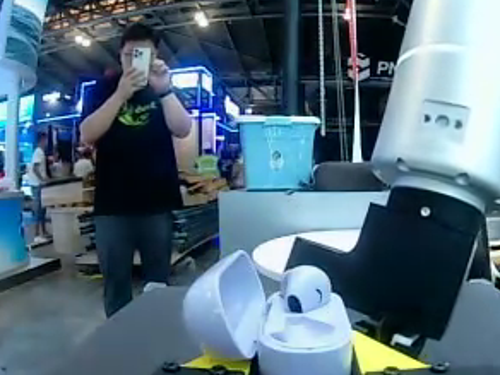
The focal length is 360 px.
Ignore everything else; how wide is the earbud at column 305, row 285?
0.5 inches.
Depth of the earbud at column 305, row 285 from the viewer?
3.9 inches.
